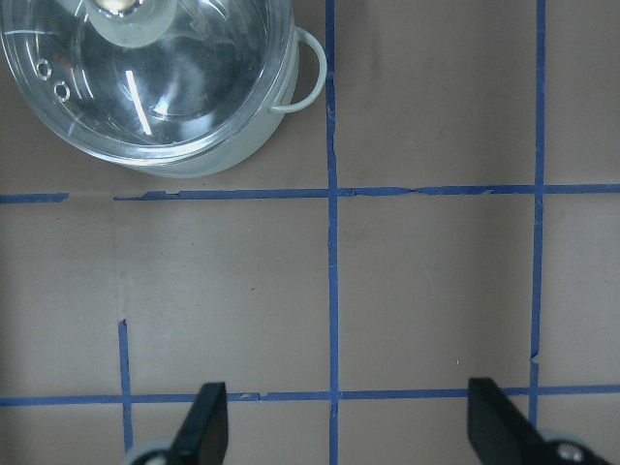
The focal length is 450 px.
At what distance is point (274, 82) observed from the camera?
14.59 inches

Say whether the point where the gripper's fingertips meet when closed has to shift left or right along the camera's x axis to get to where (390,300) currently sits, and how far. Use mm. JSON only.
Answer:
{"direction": "right", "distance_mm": 76}

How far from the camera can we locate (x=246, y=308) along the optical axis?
1.705 feet

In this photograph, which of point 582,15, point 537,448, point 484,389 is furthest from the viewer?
point 582,15

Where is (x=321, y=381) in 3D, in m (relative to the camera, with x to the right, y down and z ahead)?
(0.006, 0.179, 0.527)

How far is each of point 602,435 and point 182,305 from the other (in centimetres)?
52.5

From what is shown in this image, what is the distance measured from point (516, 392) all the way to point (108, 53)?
572 mm

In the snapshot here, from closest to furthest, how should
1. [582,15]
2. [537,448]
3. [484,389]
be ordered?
[537,448], [484,389], [582,15]

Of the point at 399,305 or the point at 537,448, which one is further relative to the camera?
the point at 399,305

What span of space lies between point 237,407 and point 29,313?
0.266 meters

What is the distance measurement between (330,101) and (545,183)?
262 mm

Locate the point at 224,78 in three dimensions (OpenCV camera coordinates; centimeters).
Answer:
(-9.1, -15.0, 44.4)

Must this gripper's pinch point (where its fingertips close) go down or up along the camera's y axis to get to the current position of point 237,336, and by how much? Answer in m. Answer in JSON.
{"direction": "down", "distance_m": 0.065}

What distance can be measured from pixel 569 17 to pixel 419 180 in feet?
0.800

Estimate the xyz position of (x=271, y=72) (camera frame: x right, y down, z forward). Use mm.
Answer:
(-37, -131, 372)

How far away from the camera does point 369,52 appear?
0.497m

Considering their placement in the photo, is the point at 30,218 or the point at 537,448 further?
the point at 30,218

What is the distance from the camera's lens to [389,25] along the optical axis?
49.5cm

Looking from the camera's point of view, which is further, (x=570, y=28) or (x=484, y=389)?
(x=570, y=28)

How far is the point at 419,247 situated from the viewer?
0.515m

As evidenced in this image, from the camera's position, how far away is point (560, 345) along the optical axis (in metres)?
0.526

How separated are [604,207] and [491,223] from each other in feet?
0.429

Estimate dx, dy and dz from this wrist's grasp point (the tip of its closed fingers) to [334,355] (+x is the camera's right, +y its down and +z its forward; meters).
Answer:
(0.011, 0.087, 0.365)

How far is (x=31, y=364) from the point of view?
523 mm

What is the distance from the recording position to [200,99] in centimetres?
44.1

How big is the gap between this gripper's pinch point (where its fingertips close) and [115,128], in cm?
35.5

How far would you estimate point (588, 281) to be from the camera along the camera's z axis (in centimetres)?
52.0
